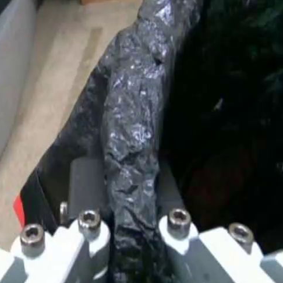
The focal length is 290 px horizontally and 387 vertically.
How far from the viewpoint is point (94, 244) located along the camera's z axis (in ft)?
0.30

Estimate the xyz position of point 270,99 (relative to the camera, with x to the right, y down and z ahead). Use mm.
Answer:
(83, -21, 205)

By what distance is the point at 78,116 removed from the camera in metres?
0.14

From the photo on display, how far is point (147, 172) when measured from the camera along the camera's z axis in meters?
0.10

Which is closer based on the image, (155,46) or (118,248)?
(118,248)

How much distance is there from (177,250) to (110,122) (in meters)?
0.04

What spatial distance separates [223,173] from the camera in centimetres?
22.3

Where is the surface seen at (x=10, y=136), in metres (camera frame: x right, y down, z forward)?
(-0.335, -0.010, 0.681)

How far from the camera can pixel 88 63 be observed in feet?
2.89

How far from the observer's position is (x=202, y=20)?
159mm

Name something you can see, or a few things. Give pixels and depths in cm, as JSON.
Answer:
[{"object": "black-lined trash bin", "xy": [136, 101], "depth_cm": 11.2}]

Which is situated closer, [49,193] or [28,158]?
[49,193]

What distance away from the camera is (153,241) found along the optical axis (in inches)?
3.69

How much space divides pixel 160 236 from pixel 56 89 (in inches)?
30.06

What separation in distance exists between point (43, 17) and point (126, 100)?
3.851 feet

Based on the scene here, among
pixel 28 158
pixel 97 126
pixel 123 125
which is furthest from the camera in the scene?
pixel 28 158

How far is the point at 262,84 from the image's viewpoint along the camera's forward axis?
0.20 m

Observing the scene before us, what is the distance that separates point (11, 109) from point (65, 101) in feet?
0.48
